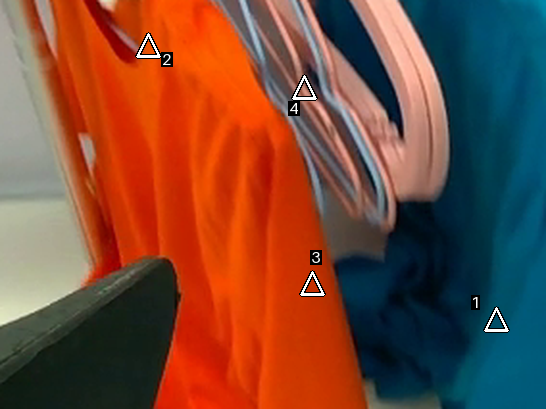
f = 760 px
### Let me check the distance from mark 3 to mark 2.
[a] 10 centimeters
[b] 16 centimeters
b

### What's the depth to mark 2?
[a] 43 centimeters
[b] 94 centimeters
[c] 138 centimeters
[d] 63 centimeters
a

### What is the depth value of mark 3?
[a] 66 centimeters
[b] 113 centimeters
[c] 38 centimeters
c

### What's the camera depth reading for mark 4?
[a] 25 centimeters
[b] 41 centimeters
b

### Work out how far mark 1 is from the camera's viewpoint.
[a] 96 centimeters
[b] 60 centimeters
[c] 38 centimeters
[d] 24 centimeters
c

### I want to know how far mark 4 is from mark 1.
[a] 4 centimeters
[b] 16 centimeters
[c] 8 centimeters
b

